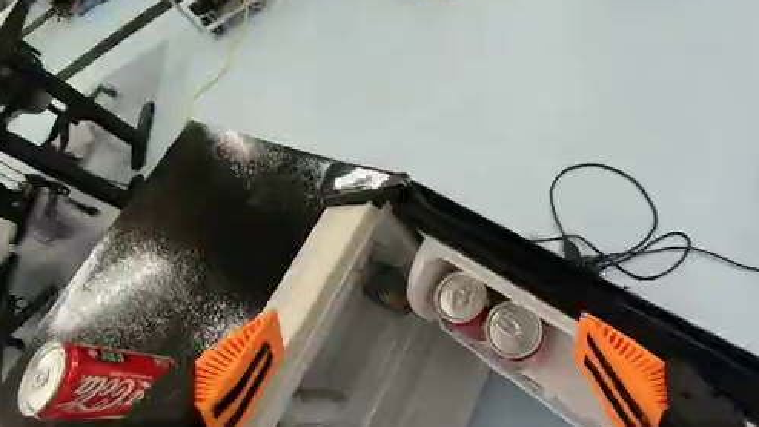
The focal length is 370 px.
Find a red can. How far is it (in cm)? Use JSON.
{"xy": [71, 381], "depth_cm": 26.5}
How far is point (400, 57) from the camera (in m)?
1.760
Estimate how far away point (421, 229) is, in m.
0.365
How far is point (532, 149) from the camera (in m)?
1.290
